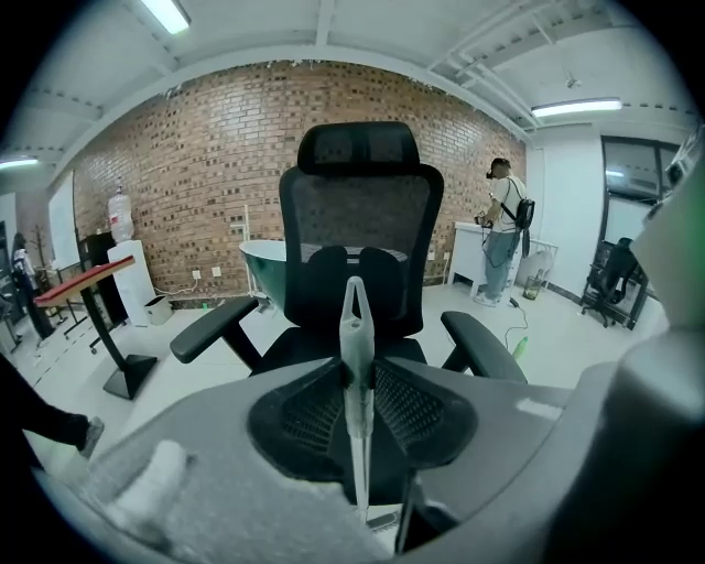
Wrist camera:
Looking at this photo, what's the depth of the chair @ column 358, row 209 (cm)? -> 46.2 centimetres
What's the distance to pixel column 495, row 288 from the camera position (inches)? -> 58.8 inches
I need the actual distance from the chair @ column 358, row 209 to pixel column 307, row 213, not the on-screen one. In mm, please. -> 152 millimetres
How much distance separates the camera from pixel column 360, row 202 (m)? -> 0.459 metres
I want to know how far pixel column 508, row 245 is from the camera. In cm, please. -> 134.8 centimetres
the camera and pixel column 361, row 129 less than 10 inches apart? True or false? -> false
